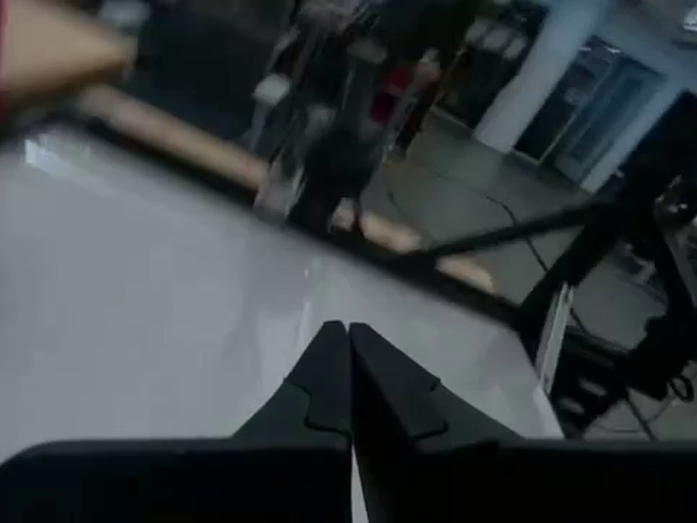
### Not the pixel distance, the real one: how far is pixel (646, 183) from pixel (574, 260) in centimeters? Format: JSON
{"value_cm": 13.0}

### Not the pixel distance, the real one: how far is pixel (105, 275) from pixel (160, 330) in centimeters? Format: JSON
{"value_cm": 8.2}

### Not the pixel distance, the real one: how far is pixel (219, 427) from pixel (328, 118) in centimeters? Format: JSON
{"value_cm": 41.3}

